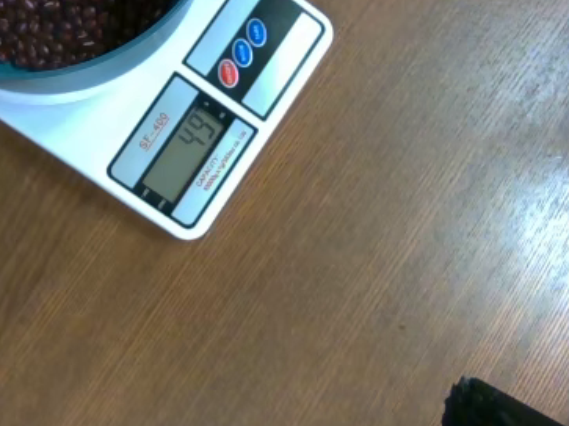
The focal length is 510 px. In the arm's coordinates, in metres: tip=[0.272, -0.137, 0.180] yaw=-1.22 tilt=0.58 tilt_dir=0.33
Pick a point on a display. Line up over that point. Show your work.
Display: at (201, 129)
Spot straight below the gripper: (209, 325)
Gap right in the image ≈ -0.006 m
Gap up in the image ≈ 0.106 m
Image right, in the arm's axes = (cos(yaw), sin(yaw)) = (cos(-1.22), sin(-1.22)) = (0.344, -0.939)
Image up, in the arm's axes = (-sin(yaw), cos(yaw)) = (0.939, 0.344)
Move = gap right × image right + gap up × image up = -0.006 × (0.344, -0.939) + 0.106 × (0.939, 0.344) = (0.097, 0.042) m
Target = tip + move = (0.272, -0.137) + (0.097, 0.042) = (0.369, -0.095) m
Distance to move = √(0.097² + 0.042²) = 0.106 m
Already lined up (within 0.02 m)? 0.106 ≥ 0.02, so no
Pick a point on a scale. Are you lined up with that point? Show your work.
Scale: at (162, 133)
Spot straight below the gripper: (209, 325)
Gap right in the image ≈ -0.027 m
Gap up in the image ≈ 0.103 m
Image right, in the arm's axes = (cos(yaw), sin(yaw)) = (cos(-1.22), sin(-1.22)) = (0.344, -0.939)
Image up, in the arm's axes = (-sin(yaw), cos(yaw)) = (0.939, 0.344)
Move = gap right × image right + gap up × image up = -0.027 × (0.344, -0.939) + 0.103 × (0.939, 0.344) = (0.087, 0.061) m
Target = tip + move = (0.272, -0.137) + (0.087, 0.061) = (0.359, -0.076) m
Distance to move = √(0.087² + 0.061²) = 0.106 m
Lined up (within 0.02 m)? 0.106 ≥ 0.02, so no
